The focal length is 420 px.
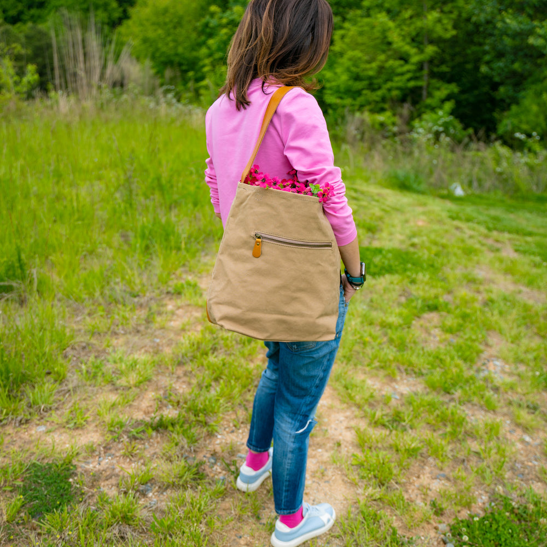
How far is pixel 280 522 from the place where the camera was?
69.3 inches

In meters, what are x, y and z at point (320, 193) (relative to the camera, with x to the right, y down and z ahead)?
(0.14, -0.24, 1.26)

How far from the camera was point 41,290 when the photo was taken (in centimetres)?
301

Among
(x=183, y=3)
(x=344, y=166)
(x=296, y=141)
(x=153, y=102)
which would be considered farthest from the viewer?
(x=183, y=3)

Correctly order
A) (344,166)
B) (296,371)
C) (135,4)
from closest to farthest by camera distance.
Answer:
(296,371), (344,166), (135,4)

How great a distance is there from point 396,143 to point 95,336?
9.44 m

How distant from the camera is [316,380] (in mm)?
1496

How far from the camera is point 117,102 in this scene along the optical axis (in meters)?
6.49

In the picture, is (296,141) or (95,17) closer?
(296,141)

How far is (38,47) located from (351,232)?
19.5 metres

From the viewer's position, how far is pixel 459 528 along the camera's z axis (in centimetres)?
191

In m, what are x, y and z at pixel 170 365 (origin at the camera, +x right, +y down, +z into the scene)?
(-0.66, 0.59, 2.70)

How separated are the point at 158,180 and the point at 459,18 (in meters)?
17.1

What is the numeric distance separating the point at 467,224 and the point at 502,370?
3.59 m

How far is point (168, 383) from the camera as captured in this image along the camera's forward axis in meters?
2.57

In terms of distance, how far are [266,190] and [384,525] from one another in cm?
162

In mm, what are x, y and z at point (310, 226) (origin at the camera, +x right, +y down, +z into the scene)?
(111, -141, 1261)

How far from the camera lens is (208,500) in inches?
75.2

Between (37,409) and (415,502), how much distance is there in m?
2.01

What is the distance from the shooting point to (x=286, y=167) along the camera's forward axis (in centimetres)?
133

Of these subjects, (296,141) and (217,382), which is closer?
(296,141)

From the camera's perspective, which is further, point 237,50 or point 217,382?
point 217,382

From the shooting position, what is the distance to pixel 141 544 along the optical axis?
1666mm
